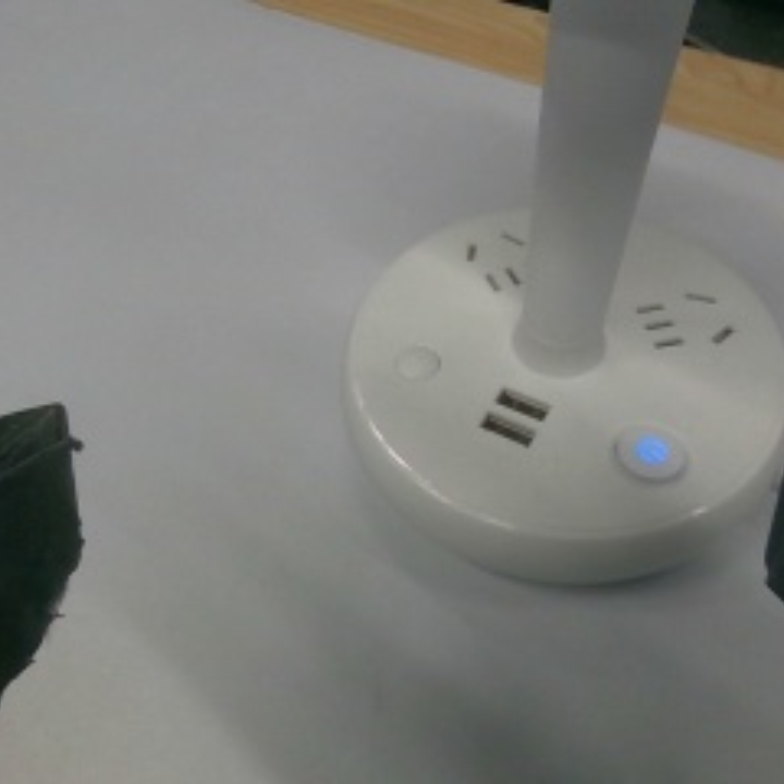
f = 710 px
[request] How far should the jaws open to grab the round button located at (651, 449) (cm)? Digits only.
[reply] 1.6
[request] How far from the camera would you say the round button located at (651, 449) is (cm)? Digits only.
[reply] 16.8
